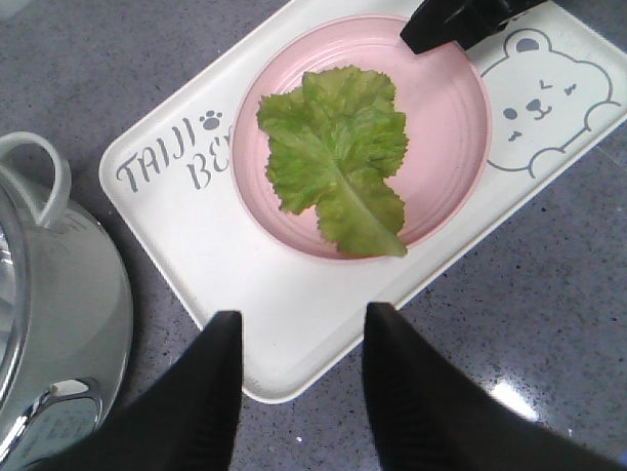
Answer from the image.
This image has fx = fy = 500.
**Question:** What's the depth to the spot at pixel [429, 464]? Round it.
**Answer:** About 8 cm.

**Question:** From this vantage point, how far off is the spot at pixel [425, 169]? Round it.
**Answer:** About 39 cm.

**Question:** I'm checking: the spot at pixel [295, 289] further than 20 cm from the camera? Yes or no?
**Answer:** Yes.

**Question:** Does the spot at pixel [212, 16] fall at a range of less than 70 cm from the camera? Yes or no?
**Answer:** Yes.

